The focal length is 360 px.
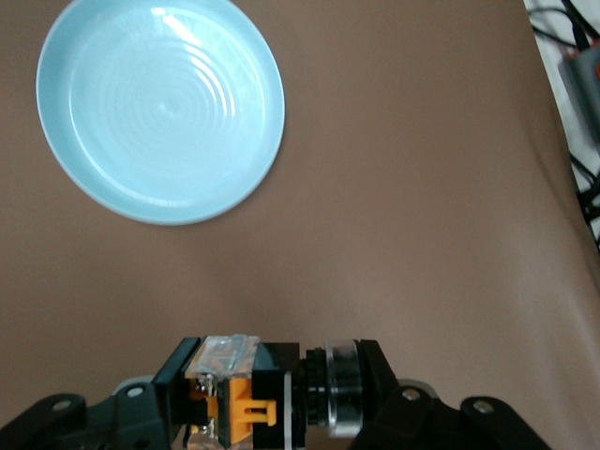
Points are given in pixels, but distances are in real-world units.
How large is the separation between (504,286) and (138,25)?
417 mm

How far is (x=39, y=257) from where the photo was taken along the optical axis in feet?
1.006

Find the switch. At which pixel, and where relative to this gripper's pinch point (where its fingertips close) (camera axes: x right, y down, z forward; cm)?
(255, 398), offset (-0.6, -0.3, -3.7)

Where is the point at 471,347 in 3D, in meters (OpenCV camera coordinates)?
(0.180, 0.127, 0.386)

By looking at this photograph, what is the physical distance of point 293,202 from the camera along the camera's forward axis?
0.331 meters

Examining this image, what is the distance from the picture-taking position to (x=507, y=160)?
35.4cm

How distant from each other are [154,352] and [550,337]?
417mm

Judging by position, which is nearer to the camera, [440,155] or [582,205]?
[440,155]

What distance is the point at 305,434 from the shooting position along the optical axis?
5.09 inches

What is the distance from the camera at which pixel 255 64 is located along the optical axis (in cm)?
29.6

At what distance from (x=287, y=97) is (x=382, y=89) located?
87 millimetres

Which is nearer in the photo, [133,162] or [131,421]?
[131,421]

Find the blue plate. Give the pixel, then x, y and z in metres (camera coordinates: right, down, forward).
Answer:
(160, 108), at (-0.116, -0.098, 0.295)

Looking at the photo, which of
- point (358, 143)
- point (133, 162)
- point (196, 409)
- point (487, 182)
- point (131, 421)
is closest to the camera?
point (131, 421)

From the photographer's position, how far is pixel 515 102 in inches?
13.59

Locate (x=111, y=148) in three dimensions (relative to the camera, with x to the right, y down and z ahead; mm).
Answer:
(-157, -66, 296)

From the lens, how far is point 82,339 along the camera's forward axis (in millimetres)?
324

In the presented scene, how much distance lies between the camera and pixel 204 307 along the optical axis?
0.336 metres

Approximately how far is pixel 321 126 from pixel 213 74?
10.0 centimetres
